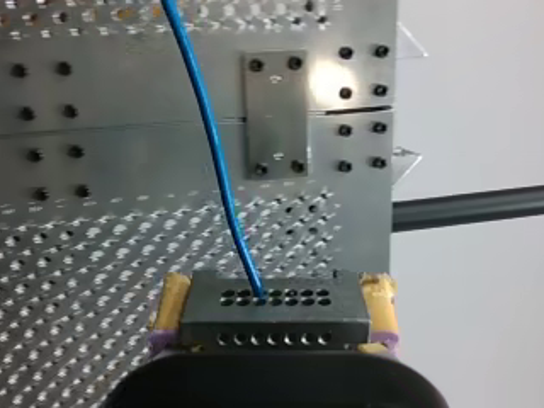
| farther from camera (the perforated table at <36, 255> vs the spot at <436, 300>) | the spot at <436, 300> |
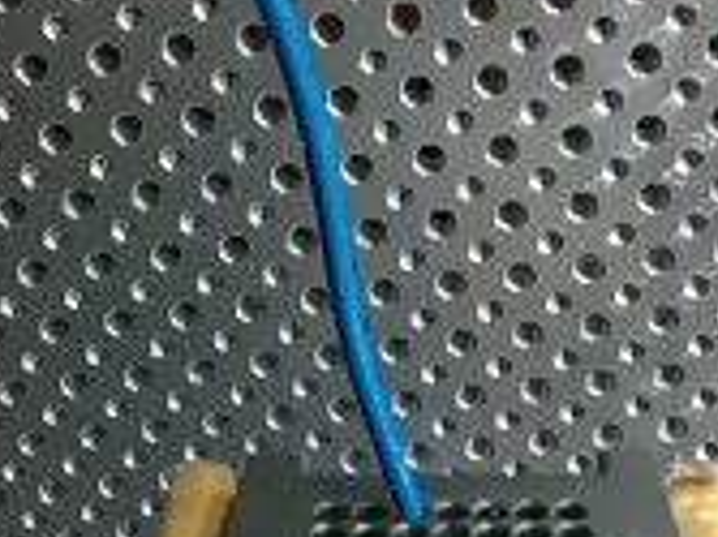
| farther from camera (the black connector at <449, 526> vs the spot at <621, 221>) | the spot at <621, 221> |
